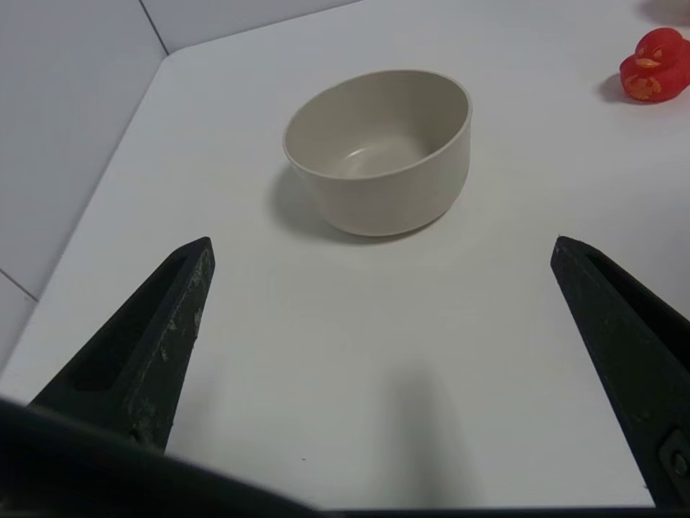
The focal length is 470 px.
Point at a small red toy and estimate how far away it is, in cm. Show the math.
Location: (660, 69)
Edges: (637, 46), (681, 91)
Size in pixels = √((681 − 637)² + (91 − 46)²) = 63 px
Physical size ≈ 4.1 cm
Distance = focal length × physical size / size in pixels = 470 × 4.1 / 63 = 30.6 cm
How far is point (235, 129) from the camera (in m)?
0.416
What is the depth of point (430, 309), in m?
0.245
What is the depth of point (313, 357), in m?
0.242
